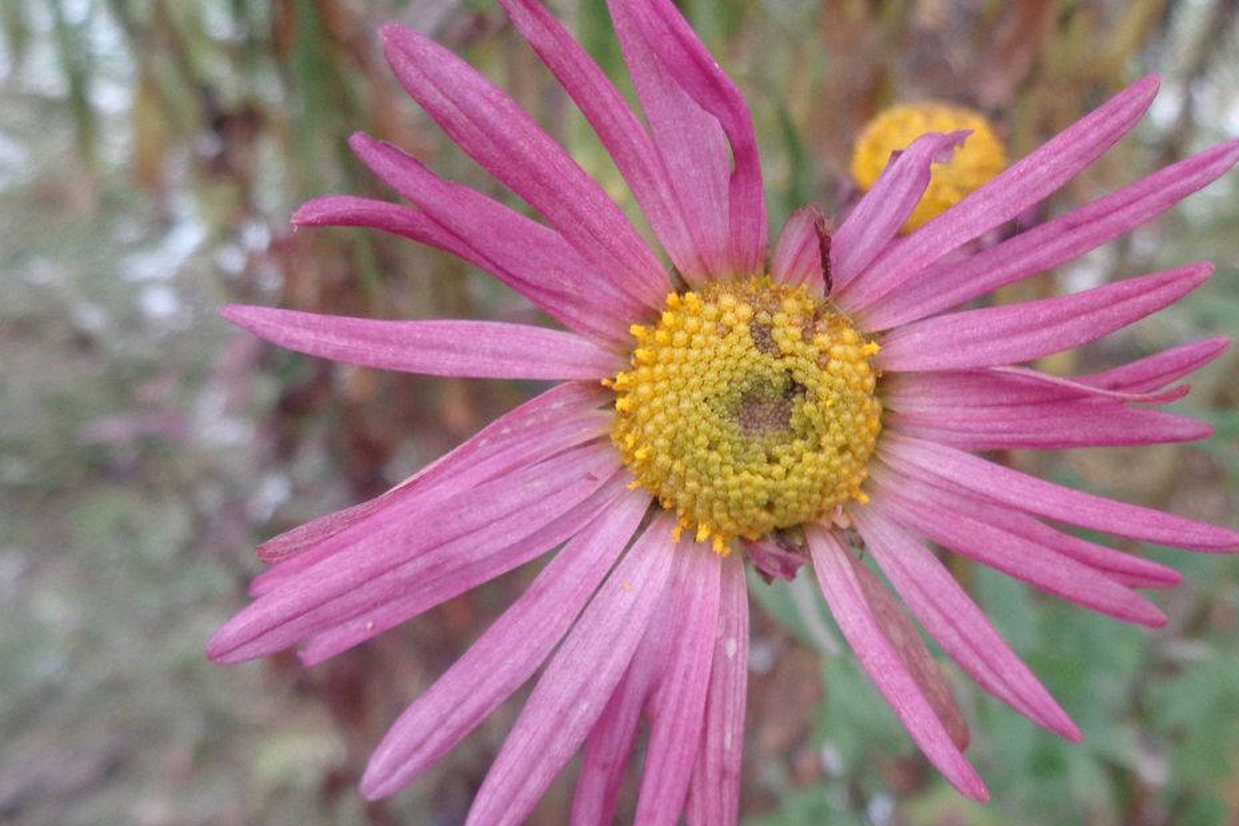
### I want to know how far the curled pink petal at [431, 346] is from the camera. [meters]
0.094 m

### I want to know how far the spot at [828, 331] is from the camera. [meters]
0.102 m

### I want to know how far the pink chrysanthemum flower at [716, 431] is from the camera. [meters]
0.101 m

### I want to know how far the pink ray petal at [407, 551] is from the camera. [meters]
0.091 m

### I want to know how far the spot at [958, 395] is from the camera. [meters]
0.099 m

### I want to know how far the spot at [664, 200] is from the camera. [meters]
0.097 m

